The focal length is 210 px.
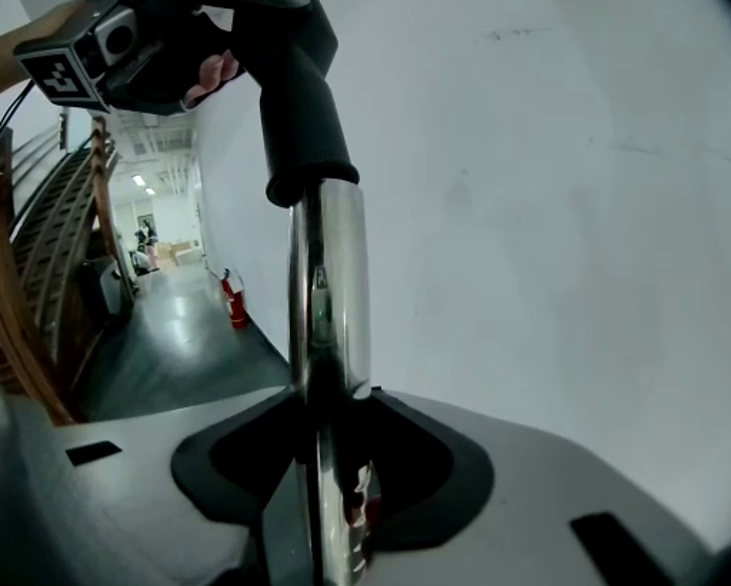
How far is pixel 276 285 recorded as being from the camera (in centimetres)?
90.6

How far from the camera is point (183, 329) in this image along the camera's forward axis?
1.478 meters

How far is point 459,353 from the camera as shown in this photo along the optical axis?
14.27 inches

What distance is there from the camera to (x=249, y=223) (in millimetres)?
975

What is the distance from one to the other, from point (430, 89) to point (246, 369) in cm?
142.0

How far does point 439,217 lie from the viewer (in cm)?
31.5

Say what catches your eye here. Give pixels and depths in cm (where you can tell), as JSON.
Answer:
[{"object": "chrome vacuum wand", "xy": [330, 293], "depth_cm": 8.8}, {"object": "wooden stair rail", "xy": [22, 279]}, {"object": "red extinguisher", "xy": [233, 298], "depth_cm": 142.2}]

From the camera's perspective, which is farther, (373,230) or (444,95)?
(373,230)

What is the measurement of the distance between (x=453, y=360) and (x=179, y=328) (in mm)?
2129

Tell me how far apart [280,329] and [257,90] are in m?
1.084

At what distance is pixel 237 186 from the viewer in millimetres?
985

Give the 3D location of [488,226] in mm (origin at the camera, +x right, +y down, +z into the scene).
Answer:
(168, -86, 267)

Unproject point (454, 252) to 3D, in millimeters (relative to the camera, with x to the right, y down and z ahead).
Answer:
(136, -60, 316)

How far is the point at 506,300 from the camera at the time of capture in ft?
0.923

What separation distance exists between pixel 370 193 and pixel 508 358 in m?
0.368

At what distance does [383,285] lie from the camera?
0.443m

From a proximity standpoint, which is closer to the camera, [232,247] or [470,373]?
[470,373]

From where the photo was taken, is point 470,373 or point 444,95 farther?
point 470,373
